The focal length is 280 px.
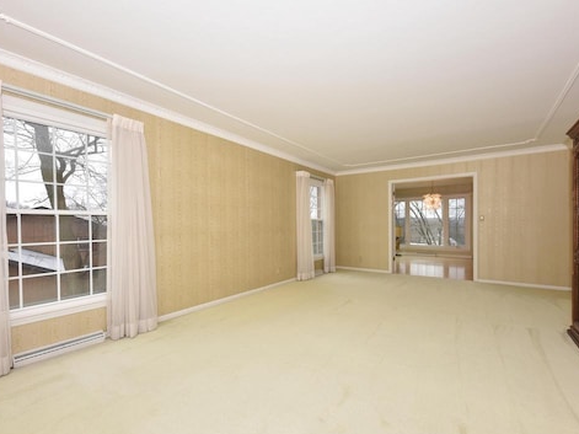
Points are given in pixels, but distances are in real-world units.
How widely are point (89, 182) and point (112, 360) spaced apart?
1832 mm

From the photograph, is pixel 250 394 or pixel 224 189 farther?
pixel 224 189

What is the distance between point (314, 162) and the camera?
6603 millimetres

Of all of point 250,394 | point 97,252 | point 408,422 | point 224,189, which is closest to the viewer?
point 408,422

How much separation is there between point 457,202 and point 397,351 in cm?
980

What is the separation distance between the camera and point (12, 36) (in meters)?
2.29

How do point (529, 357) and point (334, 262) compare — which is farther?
point (334, 262)

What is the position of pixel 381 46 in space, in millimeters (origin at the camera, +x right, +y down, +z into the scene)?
(758, -1390, 2293)

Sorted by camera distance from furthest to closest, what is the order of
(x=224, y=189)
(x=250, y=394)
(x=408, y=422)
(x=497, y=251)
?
(x=497, y=251) → (x=224, y=189) → (x=250, y=394) → (x=408, y=422)

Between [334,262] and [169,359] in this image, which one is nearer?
[169,359]

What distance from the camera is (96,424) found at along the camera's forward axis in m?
1.74

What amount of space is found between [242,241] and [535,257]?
219 inches

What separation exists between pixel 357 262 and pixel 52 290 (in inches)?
240

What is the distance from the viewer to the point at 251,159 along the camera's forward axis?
4988 millimetres

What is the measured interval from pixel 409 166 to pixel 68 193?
6.37 m

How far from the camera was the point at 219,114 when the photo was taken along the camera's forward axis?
3.80 meters

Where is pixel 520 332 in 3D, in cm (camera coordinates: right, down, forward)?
(256, 128, 299)

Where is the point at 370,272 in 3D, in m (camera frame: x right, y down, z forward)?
(2.05, 1.39, 6.93)

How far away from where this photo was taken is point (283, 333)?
3.11 metres

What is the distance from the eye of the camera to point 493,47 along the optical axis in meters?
2.28

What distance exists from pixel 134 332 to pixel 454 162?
655 centimetres

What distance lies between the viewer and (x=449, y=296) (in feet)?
14.9

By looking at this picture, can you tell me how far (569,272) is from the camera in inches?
192
